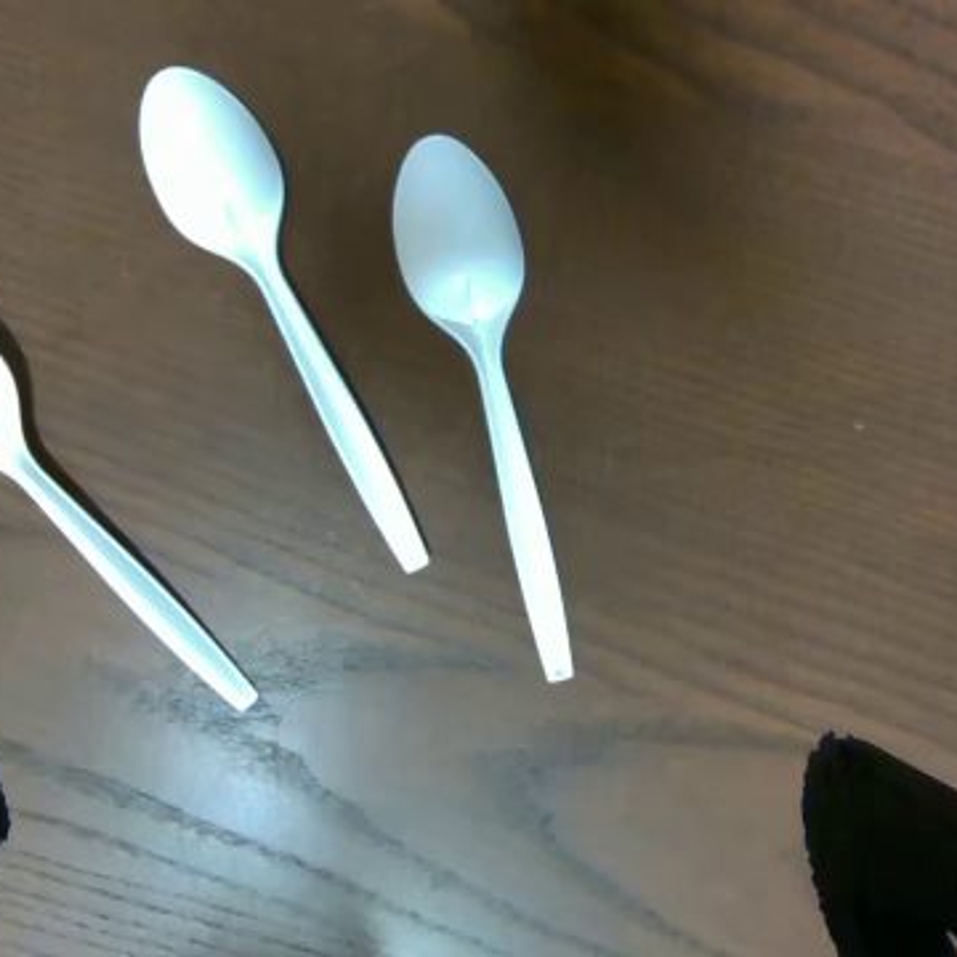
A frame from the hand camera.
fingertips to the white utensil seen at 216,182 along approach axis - 198mm.
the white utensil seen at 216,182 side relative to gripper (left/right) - Left.
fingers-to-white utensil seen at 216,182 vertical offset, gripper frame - Up by 39mm.
